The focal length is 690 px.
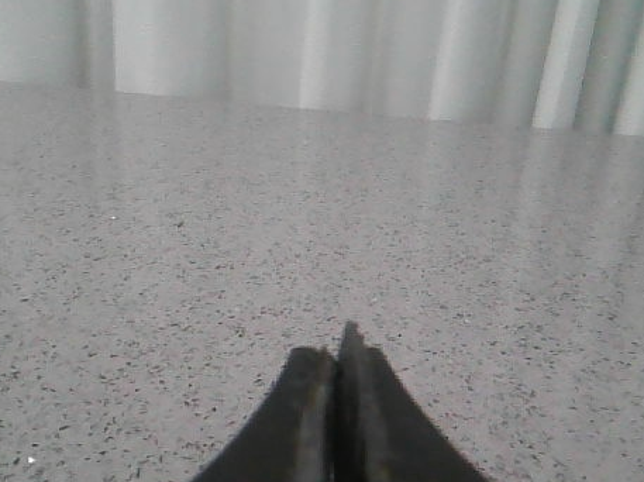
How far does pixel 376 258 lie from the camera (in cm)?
37.4

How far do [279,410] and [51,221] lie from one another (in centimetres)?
32.8

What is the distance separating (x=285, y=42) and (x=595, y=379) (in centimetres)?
49.4

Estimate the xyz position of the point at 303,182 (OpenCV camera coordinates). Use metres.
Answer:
(-0.013, -0.041, 0.485)

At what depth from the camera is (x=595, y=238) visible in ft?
1.400

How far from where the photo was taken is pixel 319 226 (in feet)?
1.355

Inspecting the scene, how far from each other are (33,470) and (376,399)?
15.7cm

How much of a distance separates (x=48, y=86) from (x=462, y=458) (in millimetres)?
693

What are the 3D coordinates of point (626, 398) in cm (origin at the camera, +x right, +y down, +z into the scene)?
(12.0, 6.2, 27.1)

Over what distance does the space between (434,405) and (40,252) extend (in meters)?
0.213

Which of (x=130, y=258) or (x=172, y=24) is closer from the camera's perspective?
(x=130, y=258)

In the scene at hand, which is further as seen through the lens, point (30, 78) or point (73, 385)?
point (30, 78)

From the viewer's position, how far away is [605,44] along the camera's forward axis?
0.680 metres

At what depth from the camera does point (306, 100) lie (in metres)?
0.690

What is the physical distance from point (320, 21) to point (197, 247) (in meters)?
0.363

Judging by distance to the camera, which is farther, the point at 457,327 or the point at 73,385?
the point at 457,327

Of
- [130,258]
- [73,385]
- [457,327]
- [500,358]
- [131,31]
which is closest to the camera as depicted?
[73,385]

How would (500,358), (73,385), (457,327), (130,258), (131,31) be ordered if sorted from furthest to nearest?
(131,31), (130,258), (457,327), (500,358), (73,385)

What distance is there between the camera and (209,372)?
0.875ft

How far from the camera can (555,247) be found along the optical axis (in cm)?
41.0

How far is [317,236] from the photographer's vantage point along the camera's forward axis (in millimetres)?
399

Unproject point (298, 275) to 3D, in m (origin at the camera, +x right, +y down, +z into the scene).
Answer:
(-0.012, 0.017, 0.350)

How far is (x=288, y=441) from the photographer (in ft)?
0.281
